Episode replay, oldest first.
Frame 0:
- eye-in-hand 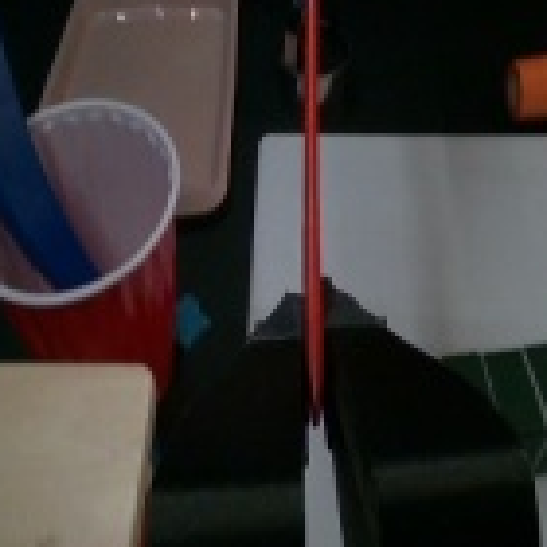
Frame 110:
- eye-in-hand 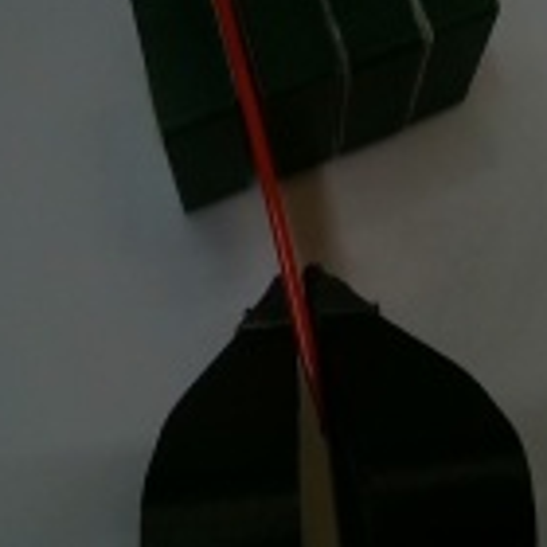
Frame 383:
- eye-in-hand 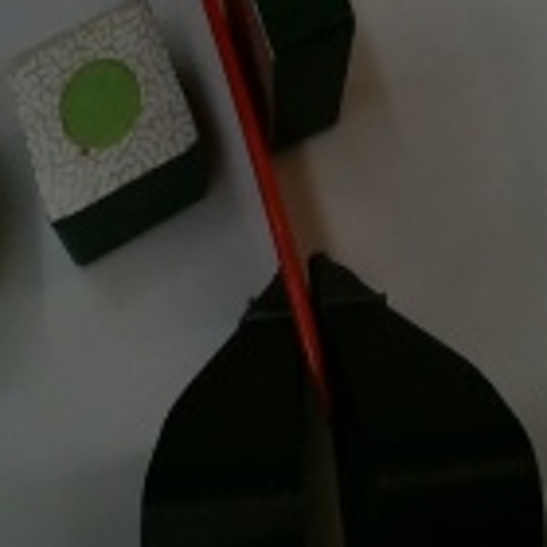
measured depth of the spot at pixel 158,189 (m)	0.127
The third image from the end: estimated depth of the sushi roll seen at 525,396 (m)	0.302
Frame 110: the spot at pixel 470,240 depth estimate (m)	0.175
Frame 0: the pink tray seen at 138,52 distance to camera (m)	0.527
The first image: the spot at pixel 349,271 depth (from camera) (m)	0.393
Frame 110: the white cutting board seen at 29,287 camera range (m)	0.173
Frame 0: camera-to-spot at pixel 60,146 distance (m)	0.332
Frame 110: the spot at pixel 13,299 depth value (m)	0.172
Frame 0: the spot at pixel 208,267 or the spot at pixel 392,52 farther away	spot at pixel 392,52
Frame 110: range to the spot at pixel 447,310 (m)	0.170
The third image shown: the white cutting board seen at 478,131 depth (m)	0.142
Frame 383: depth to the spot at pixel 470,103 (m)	0.144
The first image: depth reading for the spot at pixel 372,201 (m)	0.423
